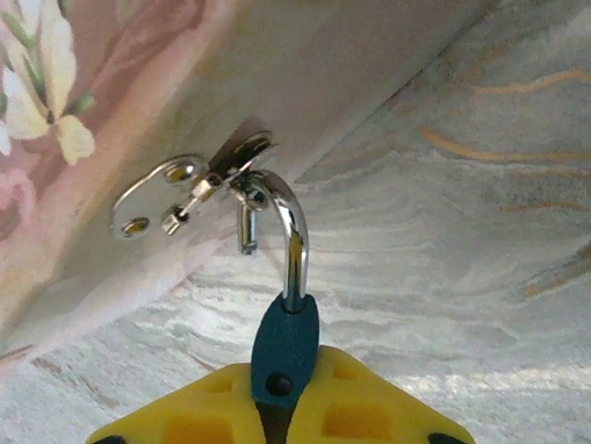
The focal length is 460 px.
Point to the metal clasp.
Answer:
(168, 194)

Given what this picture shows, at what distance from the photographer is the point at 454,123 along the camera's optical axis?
4.64 inches

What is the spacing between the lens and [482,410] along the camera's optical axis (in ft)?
0.44

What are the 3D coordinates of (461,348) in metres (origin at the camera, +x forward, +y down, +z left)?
(0.131, 0.036, -0.047)

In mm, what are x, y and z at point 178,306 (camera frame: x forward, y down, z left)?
(195, 36, 51)

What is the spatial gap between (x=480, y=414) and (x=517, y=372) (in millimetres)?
18

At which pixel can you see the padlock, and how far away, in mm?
(286, 339), 83 mm

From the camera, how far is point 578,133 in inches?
4.11

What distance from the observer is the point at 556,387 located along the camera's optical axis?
12.0cm

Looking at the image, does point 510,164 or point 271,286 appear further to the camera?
point 271,286

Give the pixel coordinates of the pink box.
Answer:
(36,108)

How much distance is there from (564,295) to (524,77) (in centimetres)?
5.4

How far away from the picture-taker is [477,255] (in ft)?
0.40

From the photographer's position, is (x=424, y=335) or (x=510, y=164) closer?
(x=510, y=164)

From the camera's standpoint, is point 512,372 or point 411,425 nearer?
point 411,425

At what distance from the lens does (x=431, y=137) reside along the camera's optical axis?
122mm

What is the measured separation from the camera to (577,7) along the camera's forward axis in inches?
3.89

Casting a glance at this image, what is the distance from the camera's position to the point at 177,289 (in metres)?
0.19

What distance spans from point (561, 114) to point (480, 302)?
52 mm

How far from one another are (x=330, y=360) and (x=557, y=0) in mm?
91
